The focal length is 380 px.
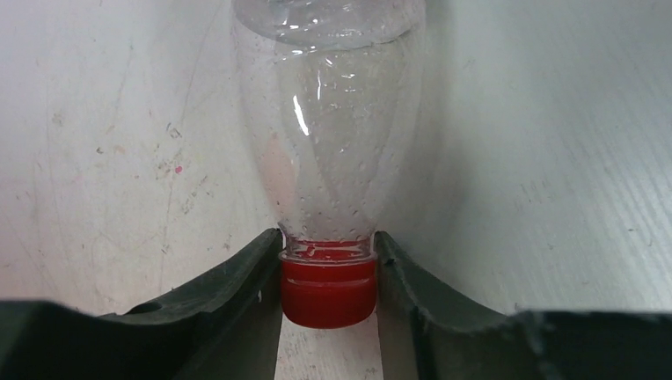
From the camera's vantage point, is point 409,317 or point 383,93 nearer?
point 409,317

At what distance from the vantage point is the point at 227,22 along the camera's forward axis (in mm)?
193

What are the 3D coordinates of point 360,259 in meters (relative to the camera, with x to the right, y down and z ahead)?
(0.008, 0.022, 0.117)

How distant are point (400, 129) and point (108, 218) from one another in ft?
0.63

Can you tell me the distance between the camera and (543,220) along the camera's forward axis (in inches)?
4.95

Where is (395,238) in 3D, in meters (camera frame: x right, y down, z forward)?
(0.023, 0.019, 0.149)

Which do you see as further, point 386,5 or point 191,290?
point 386,5

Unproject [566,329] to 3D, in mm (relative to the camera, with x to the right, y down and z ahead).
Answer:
(20, 12, 31)

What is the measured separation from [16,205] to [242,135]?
0.734 ft

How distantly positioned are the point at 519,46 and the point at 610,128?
40mm

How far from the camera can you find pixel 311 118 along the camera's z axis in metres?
0.12

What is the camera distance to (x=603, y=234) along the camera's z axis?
118 mm

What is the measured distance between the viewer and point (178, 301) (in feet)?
0.26

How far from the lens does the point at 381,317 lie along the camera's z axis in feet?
0.37

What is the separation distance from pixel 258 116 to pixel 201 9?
10.9 cm

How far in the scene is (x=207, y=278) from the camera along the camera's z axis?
9.4 centimetres

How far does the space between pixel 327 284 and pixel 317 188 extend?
30 mm

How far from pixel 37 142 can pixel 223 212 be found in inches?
7.37

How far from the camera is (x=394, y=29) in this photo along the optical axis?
12.8 cm

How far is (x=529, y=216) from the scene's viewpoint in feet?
0.42

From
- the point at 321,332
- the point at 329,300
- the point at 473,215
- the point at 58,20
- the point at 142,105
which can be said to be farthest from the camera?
the point at 58,20

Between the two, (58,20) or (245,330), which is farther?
(58,20)

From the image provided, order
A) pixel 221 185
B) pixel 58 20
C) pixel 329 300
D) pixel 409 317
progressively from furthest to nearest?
pixel 58 20 > pixel 221 185 > pixel 329 300 > pixel 409 317
